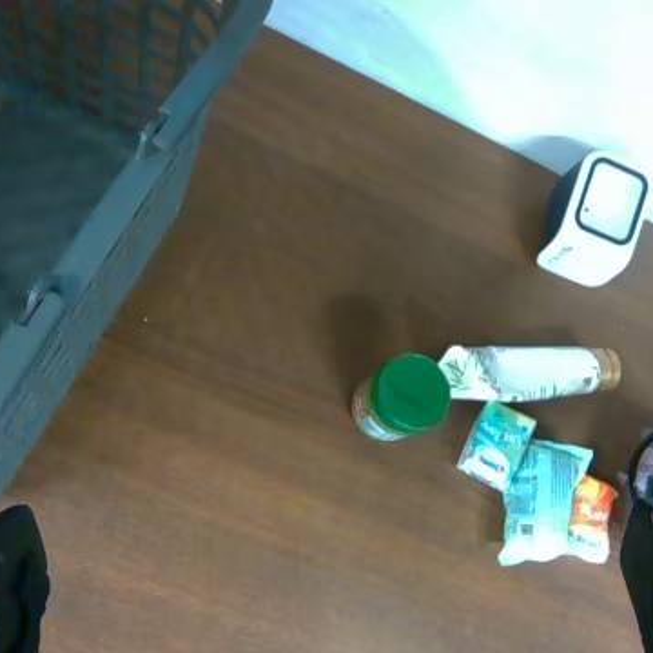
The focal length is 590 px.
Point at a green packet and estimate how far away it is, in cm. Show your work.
Position in the image: (503, 428)
Opposite edges: (479, 480), (513, 410)
Apparent span = √((513 − 479)² + (480 − 410)²) = 78 px
Actual span ≈ 7.7 cm
Depth = focal length × actual span ÷ apparent span = 590 × 7.7 ÷ 78 = 58.2 cm
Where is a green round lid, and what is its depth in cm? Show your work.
Position in the image: (410, 383)
Opposite edges: (370, 393), (448, 393)
Apparent span = 448 − 370 = 78 px
Actual span ≈ 6.8 cm
Depth = focal length × actual span ÷ apparent span = 590 × 6.8 ÷ 78 = 51.4 cm
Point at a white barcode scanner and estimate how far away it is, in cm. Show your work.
Position in the image: (599, 193)
Opposite edges: (574, 279), (614, 159)
Apparent span = √((614 − 574)² + (279 − 159)²) = 126 px
Actual span ≈ 13.8 cm
Depth = focal length × actual span ÷ apparent span = 590 × 13.8 ÷ 126 = 64.6 cm
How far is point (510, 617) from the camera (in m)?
0.553
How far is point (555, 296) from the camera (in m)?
0.684
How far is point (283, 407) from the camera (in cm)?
55.6
